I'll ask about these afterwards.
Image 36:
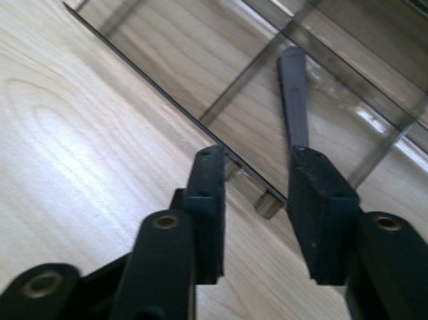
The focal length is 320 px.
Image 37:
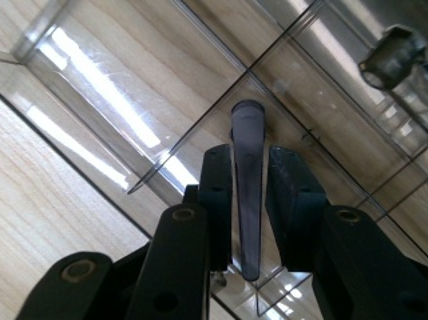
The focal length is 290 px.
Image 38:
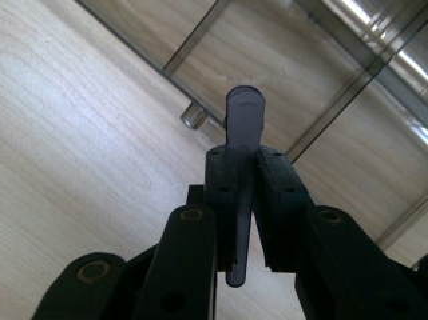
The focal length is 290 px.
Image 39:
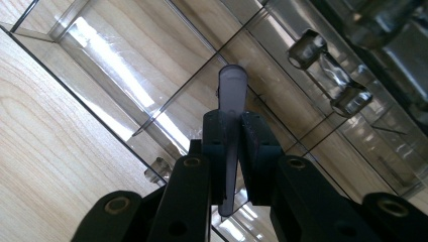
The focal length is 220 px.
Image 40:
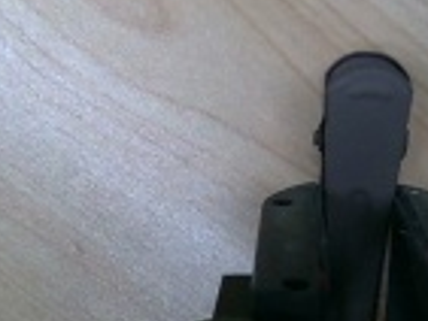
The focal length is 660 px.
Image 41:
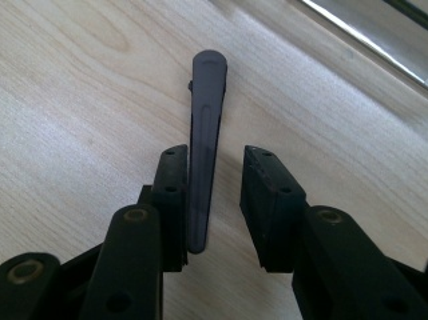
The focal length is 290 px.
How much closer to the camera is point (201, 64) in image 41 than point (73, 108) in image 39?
1.2 inches
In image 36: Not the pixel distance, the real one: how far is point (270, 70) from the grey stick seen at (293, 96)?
0.7 inches
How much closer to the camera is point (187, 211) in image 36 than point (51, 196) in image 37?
2.4 inches
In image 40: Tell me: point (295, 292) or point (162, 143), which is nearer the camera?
point (295, 292)
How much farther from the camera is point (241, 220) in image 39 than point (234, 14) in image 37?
1.3 inches
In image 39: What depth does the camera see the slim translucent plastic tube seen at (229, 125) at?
3.7 inches
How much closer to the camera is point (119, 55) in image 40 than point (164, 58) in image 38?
1.3 inches
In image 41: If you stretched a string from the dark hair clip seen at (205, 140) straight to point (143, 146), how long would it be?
1.1 inches
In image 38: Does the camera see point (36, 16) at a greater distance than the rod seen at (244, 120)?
yep
